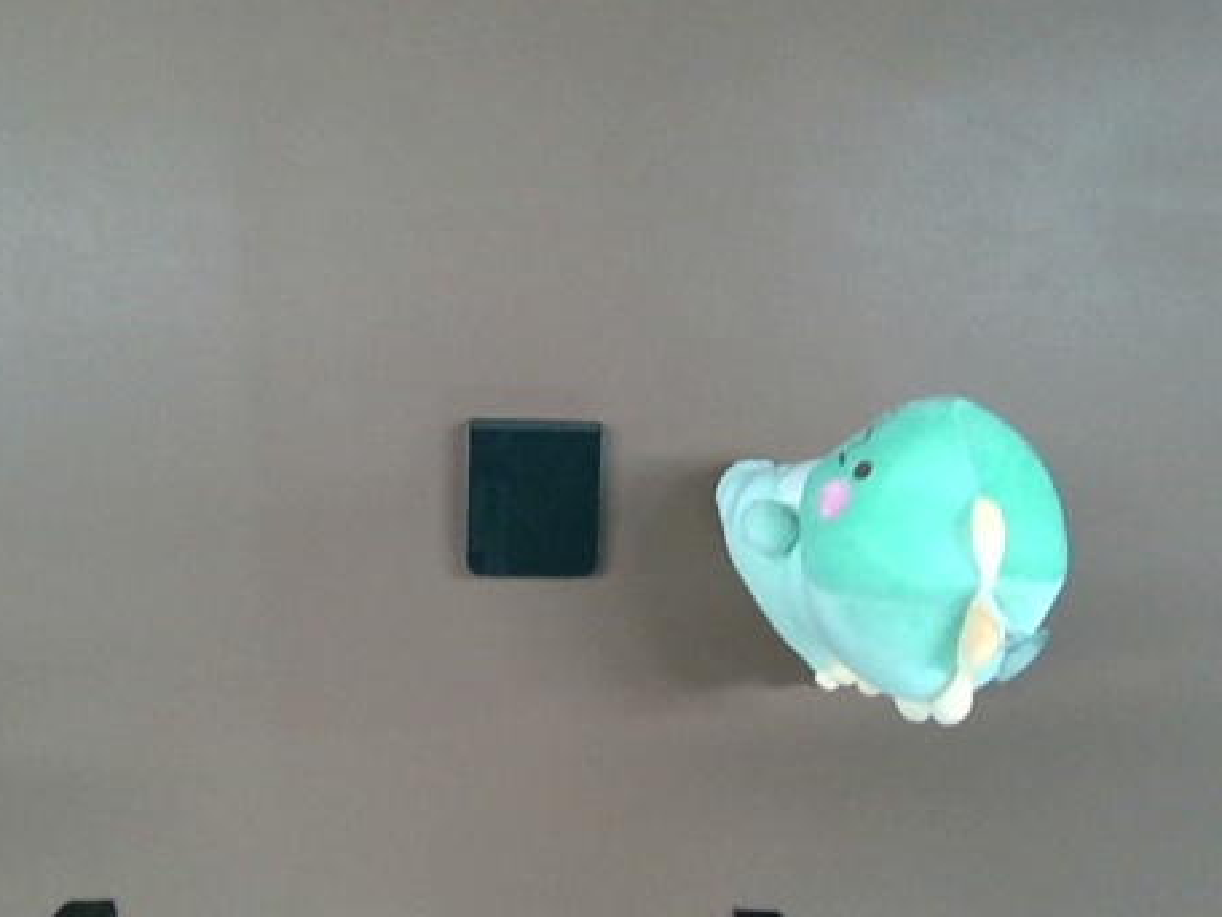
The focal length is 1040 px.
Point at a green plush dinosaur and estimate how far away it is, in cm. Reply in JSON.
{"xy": [912, 548], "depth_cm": 40.0}
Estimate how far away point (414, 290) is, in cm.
55.2
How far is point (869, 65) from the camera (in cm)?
53.8
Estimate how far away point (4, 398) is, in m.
0.556
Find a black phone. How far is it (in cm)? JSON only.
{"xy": [534, 497], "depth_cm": 57.0}
